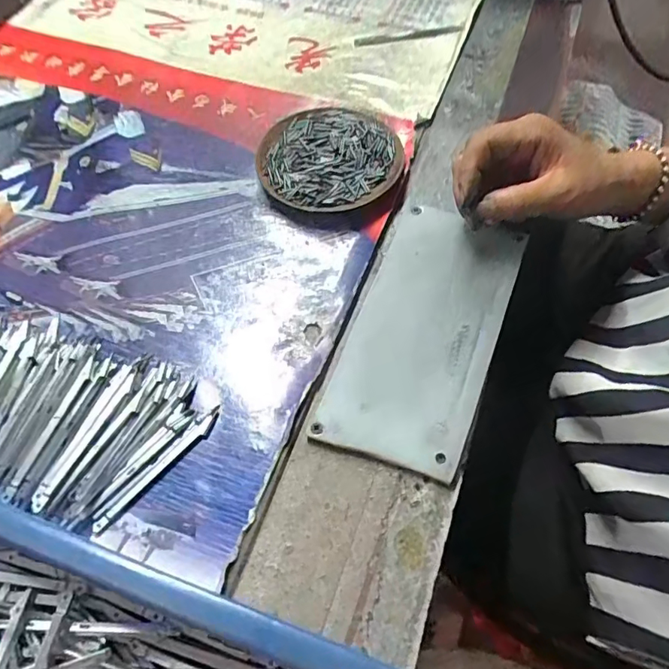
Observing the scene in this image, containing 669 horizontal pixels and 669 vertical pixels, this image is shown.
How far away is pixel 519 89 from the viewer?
1.557 ft

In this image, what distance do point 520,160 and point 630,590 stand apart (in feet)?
0.90

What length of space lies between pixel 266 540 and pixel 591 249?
0.38 metres

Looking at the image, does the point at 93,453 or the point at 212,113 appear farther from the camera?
the point at 212,113

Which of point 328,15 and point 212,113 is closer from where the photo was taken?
point 212,113

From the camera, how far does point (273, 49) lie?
1.752 ft

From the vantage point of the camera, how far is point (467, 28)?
529 mm

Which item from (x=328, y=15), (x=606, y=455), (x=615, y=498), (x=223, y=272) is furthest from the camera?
(x=328, y=15)

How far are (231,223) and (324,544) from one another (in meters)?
0.25

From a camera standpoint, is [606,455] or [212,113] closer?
[606,455]

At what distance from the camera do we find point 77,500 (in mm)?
296

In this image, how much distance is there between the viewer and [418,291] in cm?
36.9

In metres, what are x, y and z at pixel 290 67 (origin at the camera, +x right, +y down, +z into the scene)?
(-0.044, -0.266, 0.512)

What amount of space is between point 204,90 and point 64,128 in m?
0.13

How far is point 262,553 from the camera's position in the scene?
296mm

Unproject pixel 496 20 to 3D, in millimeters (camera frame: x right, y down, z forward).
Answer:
(168, -326, 534)

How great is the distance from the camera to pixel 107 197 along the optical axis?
1.367 ft

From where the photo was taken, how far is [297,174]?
0.42m

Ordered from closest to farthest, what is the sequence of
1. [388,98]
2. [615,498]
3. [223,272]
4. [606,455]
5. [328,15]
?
1. [615,498]
2. [606,455]
3. [223,272]
4. [388,98]
5. [328,15]

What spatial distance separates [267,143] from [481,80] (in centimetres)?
21.8

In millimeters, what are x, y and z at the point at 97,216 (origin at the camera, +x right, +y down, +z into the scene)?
(-189, -94, 410)

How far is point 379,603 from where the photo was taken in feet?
0.92

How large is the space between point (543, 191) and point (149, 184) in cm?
30.3
